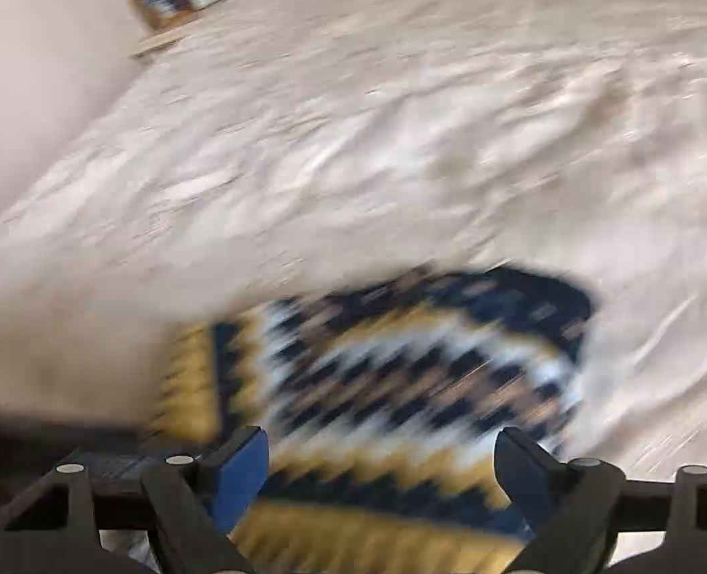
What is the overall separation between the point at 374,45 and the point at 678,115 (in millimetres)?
385

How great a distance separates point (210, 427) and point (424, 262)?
0.542ft

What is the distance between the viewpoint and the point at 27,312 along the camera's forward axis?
0.454 meters

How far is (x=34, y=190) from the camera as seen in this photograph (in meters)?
0.644

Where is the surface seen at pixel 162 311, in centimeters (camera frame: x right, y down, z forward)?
(-15.0, 1.8, 37.4)

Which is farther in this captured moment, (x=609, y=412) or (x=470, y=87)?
(x=470, y=87)

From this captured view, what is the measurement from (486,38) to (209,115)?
35.3 cm

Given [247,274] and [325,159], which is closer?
[247,274]

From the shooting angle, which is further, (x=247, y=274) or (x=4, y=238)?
(x=4, y=238)

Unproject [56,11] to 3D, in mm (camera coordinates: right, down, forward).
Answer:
(-921, -863, 1177)

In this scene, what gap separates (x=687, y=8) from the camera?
46.1cm

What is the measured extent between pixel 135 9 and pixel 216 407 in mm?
1723

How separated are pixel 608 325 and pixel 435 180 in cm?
18.0

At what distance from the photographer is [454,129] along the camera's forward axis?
414 mm

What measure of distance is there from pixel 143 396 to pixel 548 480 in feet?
0.981

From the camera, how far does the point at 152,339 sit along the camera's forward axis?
357mm

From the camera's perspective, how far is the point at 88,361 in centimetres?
36.9

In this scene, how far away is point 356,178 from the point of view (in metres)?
0.407

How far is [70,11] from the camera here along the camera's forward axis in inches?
48.09

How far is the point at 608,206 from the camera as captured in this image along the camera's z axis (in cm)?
29.4

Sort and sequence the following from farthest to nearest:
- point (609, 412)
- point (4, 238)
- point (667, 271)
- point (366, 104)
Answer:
point (4, 238)
point (366, 104)
point (667, 271)
point (609, 412)

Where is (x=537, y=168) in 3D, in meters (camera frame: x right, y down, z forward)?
(0.133, -0.088, 0.344)

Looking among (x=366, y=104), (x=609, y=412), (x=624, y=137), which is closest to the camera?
(x=609, y=412)
